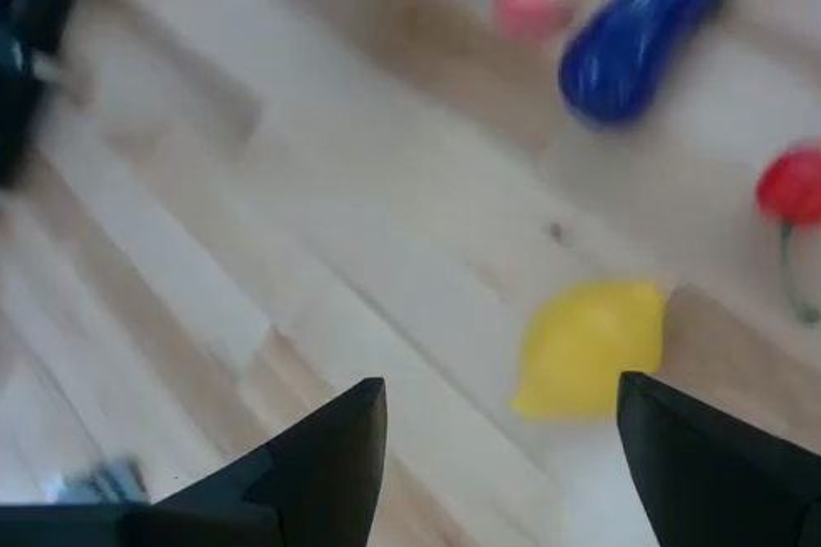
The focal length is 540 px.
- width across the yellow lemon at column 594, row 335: 2 in
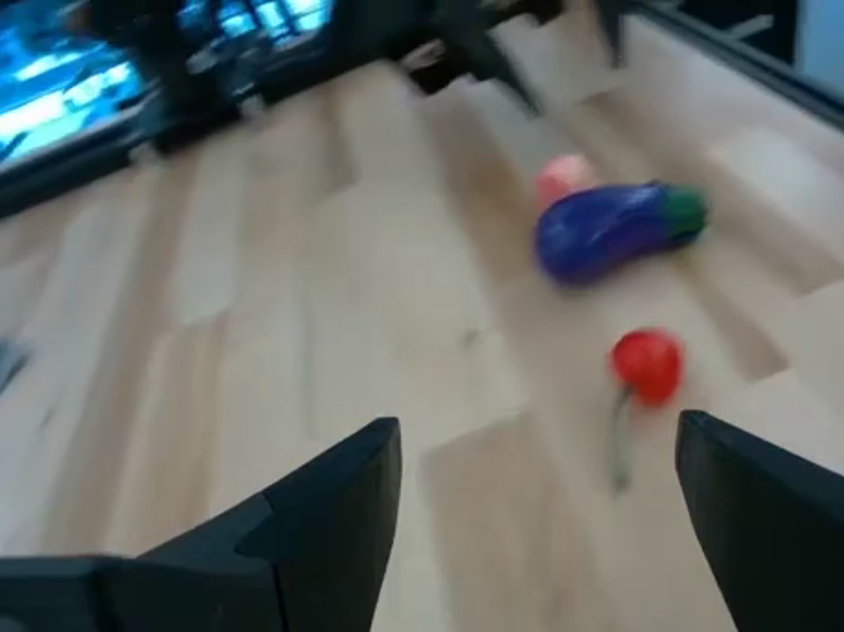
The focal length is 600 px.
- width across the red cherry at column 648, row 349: 1 in
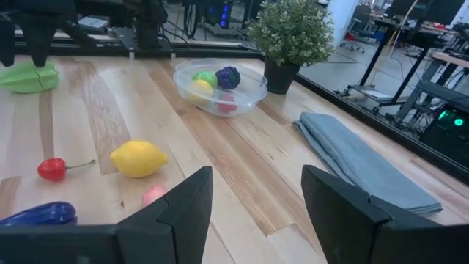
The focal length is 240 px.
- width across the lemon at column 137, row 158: 2 in
